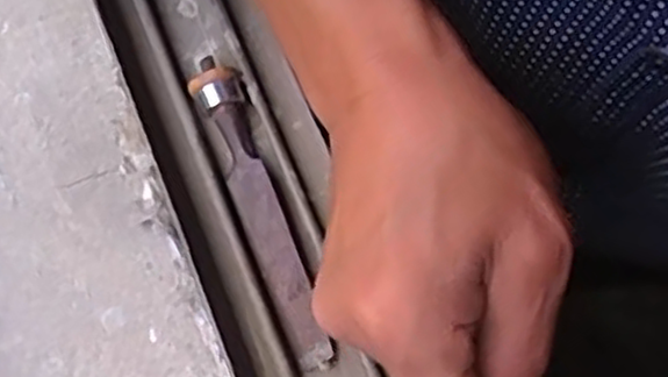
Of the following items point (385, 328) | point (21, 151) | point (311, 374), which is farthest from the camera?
point (21, 151)

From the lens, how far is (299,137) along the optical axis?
0.34 m

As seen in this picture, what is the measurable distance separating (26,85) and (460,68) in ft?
0.67

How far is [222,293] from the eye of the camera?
322 millimetres

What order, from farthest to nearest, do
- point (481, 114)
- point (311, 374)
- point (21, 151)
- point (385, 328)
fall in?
point (21, 151)
point (311, 374)
point (481, 114)
point (385, 328)

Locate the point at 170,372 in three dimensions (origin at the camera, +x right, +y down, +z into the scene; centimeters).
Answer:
(-6.4, 7.2, 32.4)

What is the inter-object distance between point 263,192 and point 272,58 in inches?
2.40

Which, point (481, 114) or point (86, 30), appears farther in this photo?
point (86, 30)

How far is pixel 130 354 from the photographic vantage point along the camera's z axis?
32.7 centimetres

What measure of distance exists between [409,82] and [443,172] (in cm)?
3.3

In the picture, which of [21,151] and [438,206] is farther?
[21,151]

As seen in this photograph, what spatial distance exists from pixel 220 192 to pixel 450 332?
133mm

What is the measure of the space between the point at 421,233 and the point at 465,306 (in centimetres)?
2.3

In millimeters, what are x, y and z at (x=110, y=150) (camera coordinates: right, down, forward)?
(-95, -16, 353)

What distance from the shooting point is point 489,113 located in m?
0.24

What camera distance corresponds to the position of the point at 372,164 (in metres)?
0.25

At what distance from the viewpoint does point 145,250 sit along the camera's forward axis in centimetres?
33.8

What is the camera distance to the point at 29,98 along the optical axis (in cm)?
35.9

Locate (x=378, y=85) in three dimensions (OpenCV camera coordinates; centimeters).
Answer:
(1.3, -3.1, 25.2)

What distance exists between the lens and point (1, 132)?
354mm

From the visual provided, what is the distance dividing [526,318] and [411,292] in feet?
0.13

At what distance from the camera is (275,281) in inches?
12.71

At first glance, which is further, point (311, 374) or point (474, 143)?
point (311, 374)
